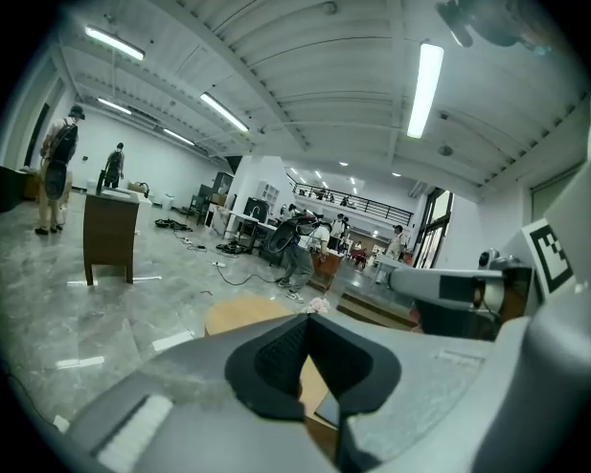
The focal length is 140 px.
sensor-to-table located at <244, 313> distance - 0.69 m
